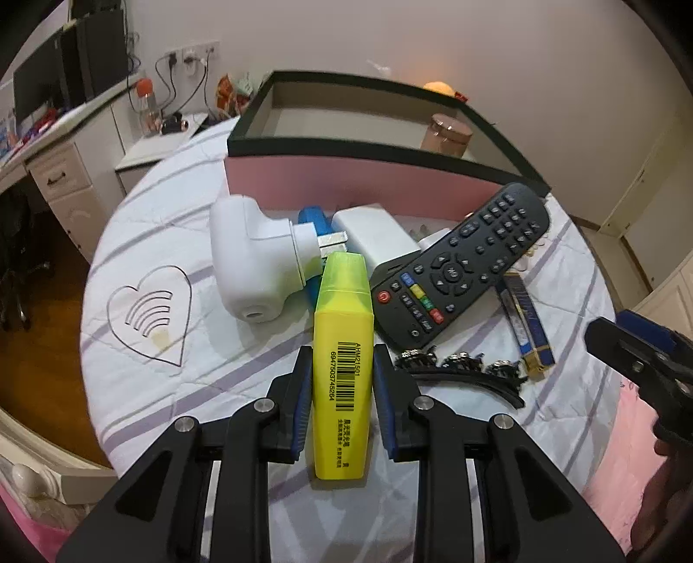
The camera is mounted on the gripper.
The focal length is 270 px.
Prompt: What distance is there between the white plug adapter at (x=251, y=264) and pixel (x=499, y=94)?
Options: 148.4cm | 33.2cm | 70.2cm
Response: 148.4cm

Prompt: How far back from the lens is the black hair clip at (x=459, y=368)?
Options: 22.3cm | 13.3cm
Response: 13.3cm

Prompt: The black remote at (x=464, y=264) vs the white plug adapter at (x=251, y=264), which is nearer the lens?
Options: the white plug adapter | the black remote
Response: the white plug adapter

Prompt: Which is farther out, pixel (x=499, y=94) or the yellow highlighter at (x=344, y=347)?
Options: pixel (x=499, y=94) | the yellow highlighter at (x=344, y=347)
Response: pixel (x=499, y=94)

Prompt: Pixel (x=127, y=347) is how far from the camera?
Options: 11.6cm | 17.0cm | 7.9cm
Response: 11.6cm

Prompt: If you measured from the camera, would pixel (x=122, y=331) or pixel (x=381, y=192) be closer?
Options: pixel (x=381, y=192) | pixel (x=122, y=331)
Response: pixel (x=122, y=331)

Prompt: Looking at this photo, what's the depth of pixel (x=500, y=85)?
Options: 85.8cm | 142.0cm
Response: 85.8cm

